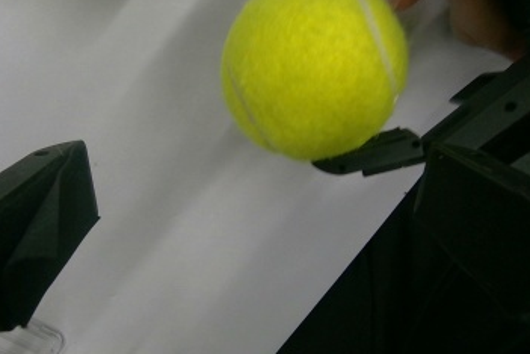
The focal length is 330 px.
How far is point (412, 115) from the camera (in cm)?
20.8
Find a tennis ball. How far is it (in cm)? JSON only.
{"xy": [316, 53], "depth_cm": 10.0}
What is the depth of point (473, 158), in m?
0.08
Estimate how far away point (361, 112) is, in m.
0.11
